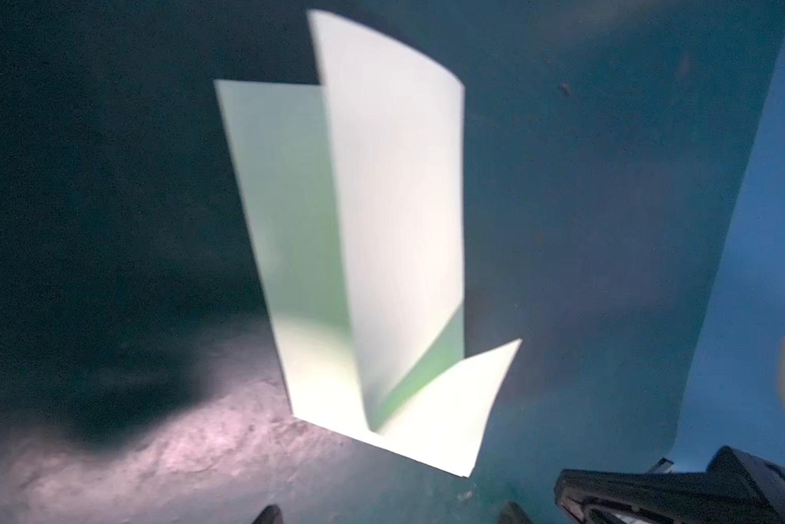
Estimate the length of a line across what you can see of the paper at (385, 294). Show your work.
True size ≈ 19.5 cm
Endpoints: (322, 12), (422, 461)
Size in the image = √((422 − 322)² + (461 − 12)²) = 460 px
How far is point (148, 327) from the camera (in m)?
0.106
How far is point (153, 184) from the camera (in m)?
0.099
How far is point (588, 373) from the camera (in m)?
0.304
